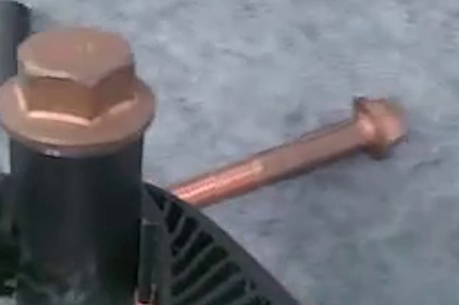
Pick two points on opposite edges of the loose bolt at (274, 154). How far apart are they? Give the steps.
Actual size ≈ 7.0 cm
Edges: (180, 181), (402, 118)
Apparent size = sqrt((402 - 180)^2 + (181 - 118)^2) = 231 px
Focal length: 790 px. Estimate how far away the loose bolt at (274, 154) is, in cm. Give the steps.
Distance from the camera = focal length * actual size / apparent size = 790 * 7.0 / 231 = 23.9 cm
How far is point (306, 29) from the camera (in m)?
0.276
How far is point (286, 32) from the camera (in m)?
0.276
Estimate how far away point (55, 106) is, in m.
0.107
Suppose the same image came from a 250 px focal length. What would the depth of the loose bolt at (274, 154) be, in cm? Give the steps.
Distance from the camera = focal length * actual size / apparent size = 250 * 7.0 / 231 = 7.6 cm
